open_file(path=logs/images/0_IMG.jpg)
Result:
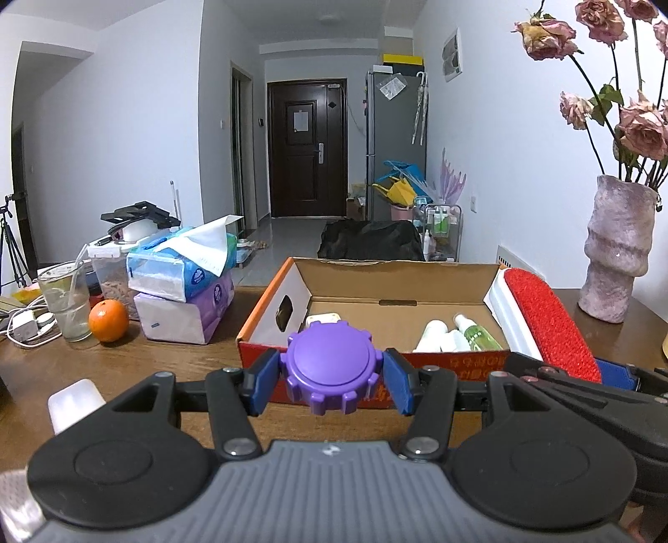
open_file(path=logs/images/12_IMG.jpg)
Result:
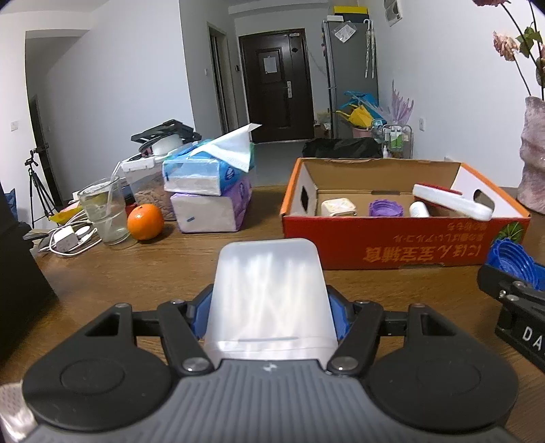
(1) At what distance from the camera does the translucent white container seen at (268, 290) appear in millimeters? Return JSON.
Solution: {"estimate_mm": 125}
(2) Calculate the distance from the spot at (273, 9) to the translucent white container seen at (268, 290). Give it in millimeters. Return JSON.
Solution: {"estimate_mm": 4838}
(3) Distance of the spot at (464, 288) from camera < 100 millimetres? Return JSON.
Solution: {"estimate": false}
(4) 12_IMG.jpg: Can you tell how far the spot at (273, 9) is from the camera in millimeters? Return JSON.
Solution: {"estimate_mm": 3169}
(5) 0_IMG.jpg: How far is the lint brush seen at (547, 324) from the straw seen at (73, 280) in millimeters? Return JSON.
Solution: {"estimate_mm": 546}
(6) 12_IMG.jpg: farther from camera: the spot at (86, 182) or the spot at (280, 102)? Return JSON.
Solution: {"estimate": "spot at (280, 102)"}
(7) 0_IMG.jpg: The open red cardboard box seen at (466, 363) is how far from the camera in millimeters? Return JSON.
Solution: {"estimate_mm": 242}
